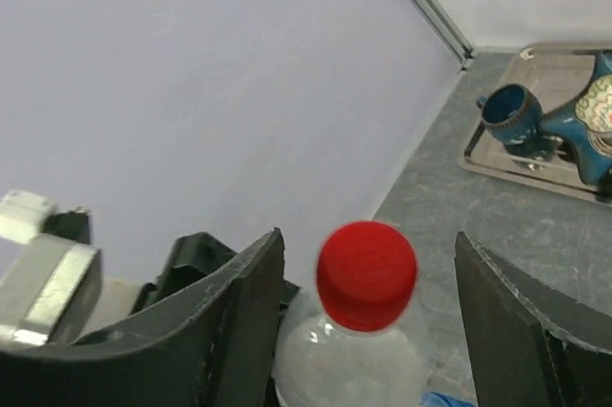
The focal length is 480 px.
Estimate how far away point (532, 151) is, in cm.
72.1
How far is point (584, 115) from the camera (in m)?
0.65
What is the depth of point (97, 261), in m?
0.19
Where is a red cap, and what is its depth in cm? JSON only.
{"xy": [368, 270], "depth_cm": 14.6}
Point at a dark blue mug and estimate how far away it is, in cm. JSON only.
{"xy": [513, 113], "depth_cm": 74.1}
